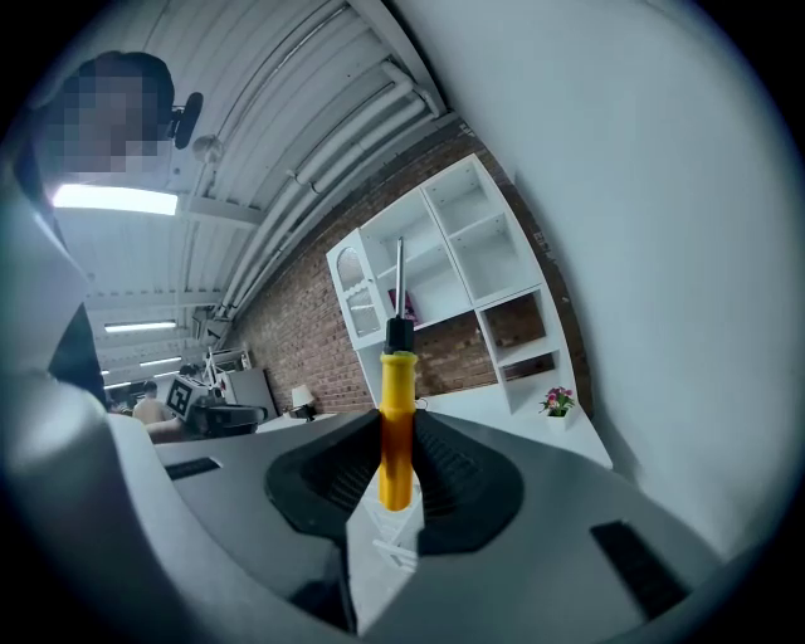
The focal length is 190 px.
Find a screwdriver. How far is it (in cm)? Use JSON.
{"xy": [395, 423], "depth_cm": 9.5}
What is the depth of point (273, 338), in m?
2.255
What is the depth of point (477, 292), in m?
0.972
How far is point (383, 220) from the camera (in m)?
1.009
